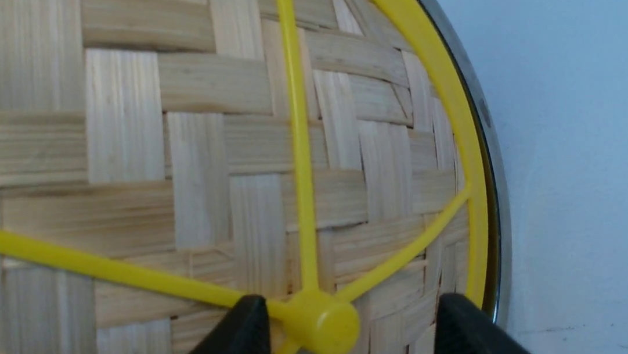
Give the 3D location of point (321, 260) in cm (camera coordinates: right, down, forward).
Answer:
(0.2, 2.1, 13.1)

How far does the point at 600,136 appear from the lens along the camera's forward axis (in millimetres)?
220

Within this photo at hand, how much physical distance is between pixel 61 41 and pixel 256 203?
0.159 feet

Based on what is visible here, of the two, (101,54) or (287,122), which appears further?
(287,122)

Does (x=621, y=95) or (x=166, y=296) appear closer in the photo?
(x=166, y=296)

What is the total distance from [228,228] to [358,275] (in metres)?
0.04

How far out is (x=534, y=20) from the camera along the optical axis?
0.25 metres

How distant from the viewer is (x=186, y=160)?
10.8cm

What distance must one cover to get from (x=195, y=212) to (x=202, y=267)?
1.1cm

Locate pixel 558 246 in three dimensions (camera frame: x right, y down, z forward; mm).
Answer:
(109, 31, 231)

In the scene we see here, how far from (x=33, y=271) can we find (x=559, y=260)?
210 millimetres

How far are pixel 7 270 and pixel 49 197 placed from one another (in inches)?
0.56

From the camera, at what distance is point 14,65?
9.7cm

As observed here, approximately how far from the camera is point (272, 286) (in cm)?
11.9

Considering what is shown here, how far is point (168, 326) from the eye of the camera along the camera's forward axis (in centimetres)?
10.4

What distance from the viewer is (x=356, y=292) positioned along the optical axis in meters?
0.14

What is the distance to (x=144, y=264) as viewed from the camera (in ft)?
0.34

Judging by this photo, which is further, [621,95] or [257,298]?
[621,95]

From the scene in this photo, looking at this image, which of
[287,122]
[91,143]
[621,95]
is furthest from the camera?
[621,95]

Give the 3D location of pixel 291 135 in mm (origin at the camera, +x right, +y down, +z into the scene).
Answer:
(-5, -10, 125)

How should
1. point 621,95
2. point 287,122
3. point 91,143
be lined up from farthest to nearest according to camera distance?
point 621,95 → point 287,122 → point 91,143

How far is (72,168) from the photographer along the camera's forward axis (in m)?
0.10

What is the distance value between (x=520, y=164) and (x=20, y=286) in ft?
0.72
